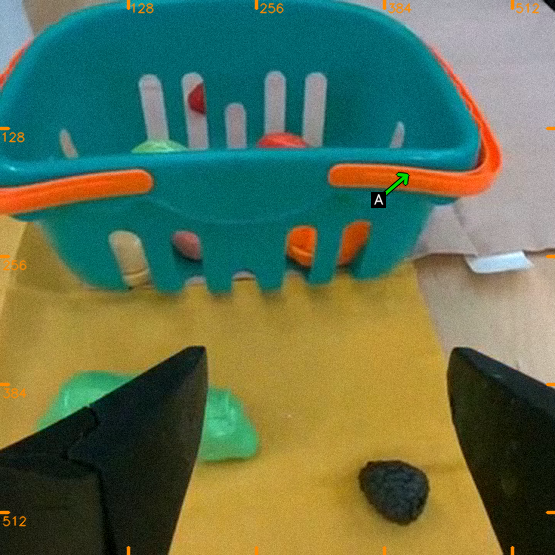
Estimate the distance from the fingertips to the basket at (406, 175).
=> approx. 107 mm
